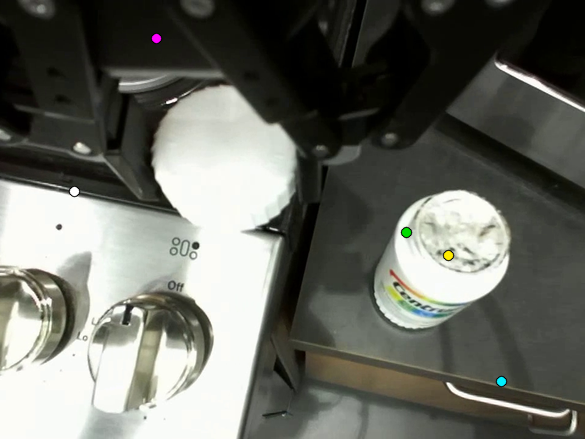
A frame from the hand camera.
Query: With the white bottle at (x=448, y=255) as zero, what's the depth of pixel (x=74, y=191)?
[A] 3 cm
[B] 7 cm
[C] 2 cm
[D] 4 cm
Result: [D]
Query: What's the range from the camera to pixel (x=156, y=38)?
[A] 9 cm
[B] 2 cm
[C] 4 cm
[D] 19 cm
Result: [A]
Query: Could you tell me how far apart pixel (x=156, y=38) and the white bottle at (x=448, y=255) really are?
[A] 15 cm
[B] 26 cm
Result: [A]
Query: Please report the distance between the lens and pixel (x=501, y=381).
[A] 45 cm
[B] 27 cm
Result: [B]
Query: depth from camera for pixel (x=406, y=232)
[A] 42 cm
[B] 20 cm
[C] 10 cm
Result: [B]
